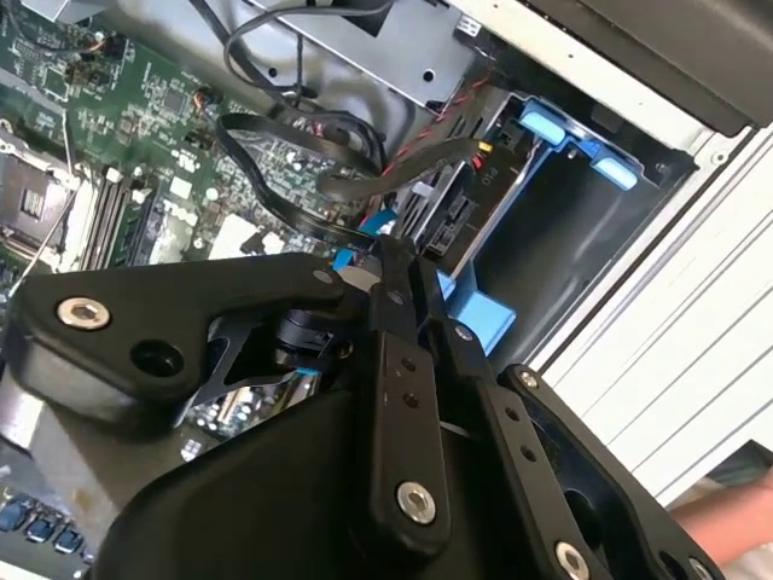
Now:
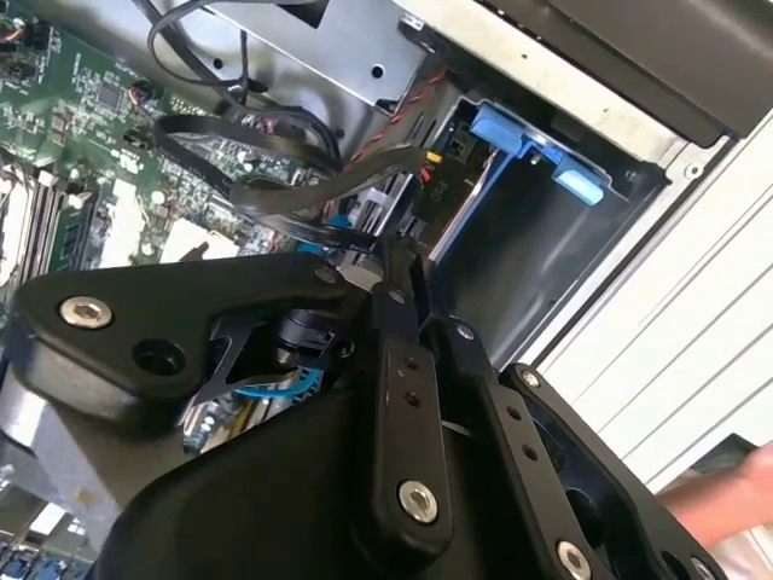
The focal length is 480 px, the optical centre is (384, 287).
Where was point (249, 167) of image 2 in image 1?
[298, 166]
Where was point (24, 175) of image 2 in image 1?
[92, 173]
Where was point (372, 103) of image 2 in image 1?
[422, 104]
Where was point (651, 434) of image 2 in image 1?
[674, 435]
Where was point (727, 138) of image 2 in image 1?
[750, 128]
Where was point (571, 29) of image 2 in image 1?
[612, 33]
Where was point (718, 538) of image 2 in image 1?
[740, 551]
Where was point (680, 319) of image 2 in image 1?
[703, 320]
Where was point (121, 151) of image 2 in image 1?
[180, 151]
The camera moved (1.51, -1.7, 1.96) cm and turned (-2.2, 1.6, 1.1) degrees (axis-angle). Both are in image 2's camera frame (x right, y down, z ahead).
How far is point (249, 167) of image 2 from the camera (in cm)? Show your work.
Match in image 1: (298, 166)
Lens distortion: small
Corrected for the turn = (298, 166) rotated by (2.2, -1.6, -1.1) degrees = (281, 147)
Disparity in x = 281 − 249 = 32 px
Pixels from centre = 281 − 384 = -103 px
Depth = (focal length × move right − pixels from centre × move ahead) ÷ disparity = (480 × 1.51 − (-103) × 1.96) ÷ 32 = (724.8 − (-201.88)) ÷ 32 = 926.68 ÷ 32 = 29.0 cm
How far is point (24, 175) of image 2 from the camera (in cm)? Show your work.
Match in image 1: (92, 173)
Lens distortion: small
Corrected for the turn = (92, 173) rotated by (2.2, -1.6, -1.1) degrees = (68, 157)
Disparity in x = 68 − 24 = 44 px
Pixels from centre = 68 − 384 = -316 px
Depth = (focal length × move right − pixels from centre × move ahead) ÷ disparity = (480 × 1.51 − (-316) × 1.96) ÷ 44 = (724.8 − (-619.36)) ÷ 44 = 1344.16 ÷ 44 = 30.5 cm
